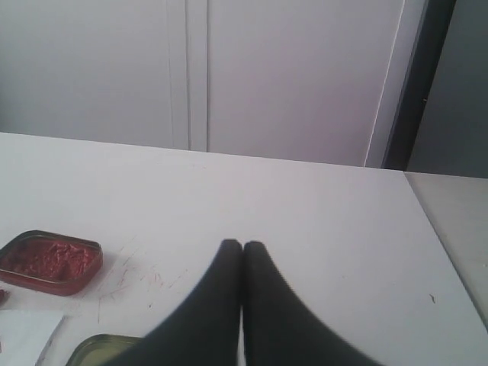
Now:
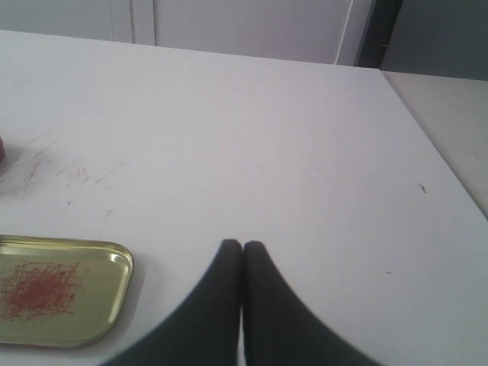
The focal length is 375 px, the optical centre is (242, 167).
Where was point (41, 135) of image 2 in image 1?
[127, 243]
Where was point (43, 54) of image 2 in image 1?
[124, 164]
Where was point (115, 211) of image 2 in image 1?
hidden
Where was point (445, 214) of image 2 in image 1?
[450, 325]
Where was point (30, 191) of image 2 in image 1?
[122, 295]
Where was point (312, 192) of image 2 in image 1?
[337, 300]
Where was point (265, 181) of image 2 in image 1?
[298, 289]
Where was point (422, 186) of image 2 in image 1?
[432, 296]
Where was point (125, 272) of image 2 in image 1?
out of view
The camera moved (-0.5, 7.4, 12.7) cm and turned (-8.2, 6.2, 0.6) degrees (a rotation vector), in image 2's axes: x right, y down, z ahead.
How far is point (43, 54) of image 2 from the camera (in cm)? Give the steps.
In image 1: (124, 164)
Lens distortion: small
Without the rotation = (124, 164) rotated by (8.2, -6.2, -0.6) degrees = (76, 110)
Disparity in y = 110 - 54 = 56 px
Pixels from centre = 110 - 167 = -57 px
Depth = (focal length * move down - pixels from centre * move ahead) / disparity = (375 * 7.4 - (-57) * 12.7) / 56 = (2775 - (-723.9)) / 56 = 3498.9 / 56 = 62.5 cm
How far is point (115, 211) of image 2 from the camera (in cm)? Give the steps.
In image 1: hidden, so can't triangulate
Estimated depth ~ 35.3 cm
